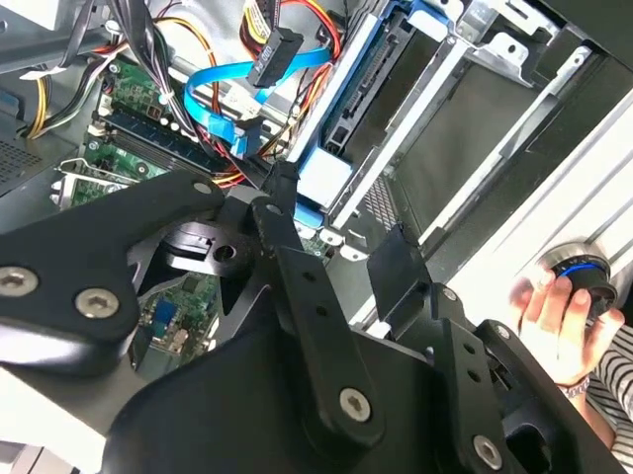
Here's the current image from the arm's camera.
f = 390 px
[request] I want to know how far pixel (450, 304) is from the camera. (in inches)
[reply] The camera is 4.6in from pixel (450, 304).
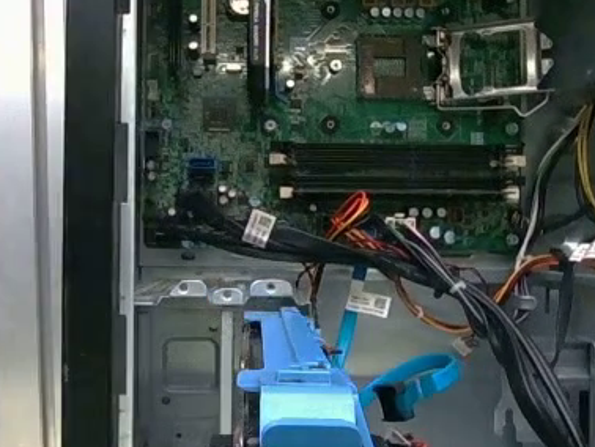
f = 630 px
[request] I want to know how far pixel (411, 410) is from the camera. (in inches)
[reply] The camera is 9.3in from pixel (411, 410).
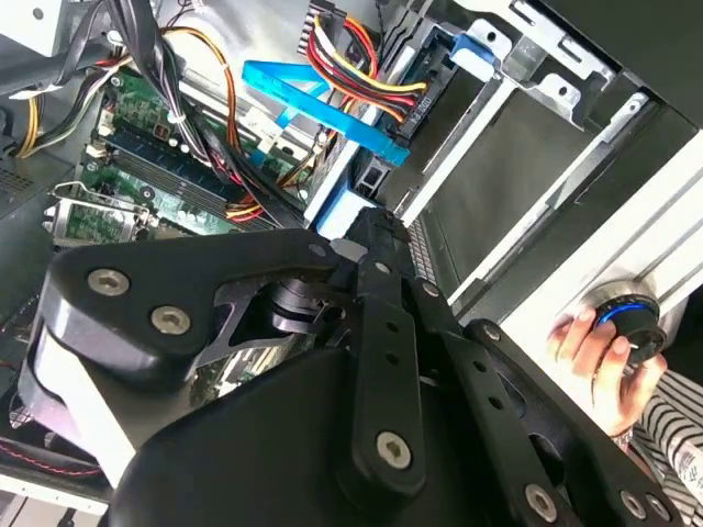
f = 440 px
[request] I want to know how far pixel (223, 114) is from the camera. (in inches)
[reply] The camera is 12.6in from pixel (223, 114).
